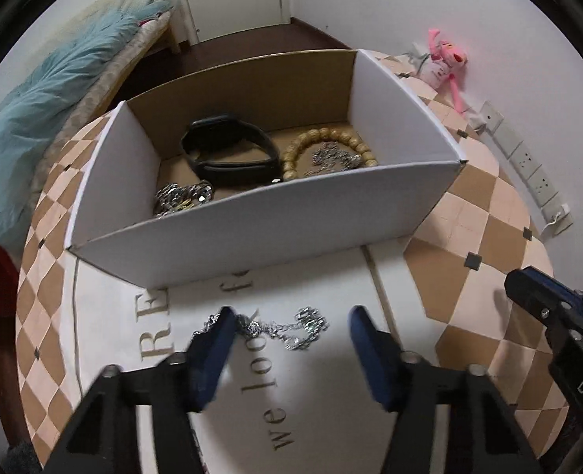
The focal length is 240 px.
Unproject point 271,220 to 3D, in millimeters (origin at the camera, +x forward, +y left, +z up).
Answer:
(91, 8, 6)

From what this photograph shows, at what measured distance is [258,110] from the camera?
0.540ft

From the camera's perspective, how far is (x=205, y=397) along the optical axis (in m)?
0.07

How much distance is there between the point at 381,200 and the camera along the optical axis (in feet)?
0.31

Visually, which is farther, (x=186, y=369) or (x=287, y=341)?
(x=287, y=341)

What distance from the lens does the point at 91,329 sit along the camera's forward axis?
0.398 ft

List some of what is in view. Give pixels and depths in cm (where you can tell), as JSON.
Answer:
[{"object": "silver chain necklace", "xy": [282, 328]}, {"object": "black watch", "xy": [227, 149], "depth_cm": 18.0}, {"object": "white cardboard box", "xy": [250, 232], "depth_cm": 9.6}, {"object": "wooden bead bracelet", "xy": [329, 146]}]

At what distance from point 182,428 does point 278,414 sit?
0.08m

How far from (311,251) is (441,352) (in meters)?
0.10

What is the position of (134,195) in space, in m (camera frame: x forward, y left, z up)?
(0.135, 0.104, 0.029)

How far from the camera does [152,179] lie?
0.16m

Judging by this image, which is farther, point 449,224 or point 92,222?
point 449,224

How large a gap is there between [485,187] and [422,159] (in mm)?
112

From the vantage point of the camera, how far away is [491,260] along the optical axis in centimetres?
12.9

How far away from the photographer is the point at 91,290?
0.442ft

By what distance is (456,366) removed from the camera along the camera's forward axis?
0.336ft

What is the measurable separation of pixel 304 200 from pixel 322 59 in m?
0.12

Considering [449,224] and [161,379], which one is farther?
[449,224]
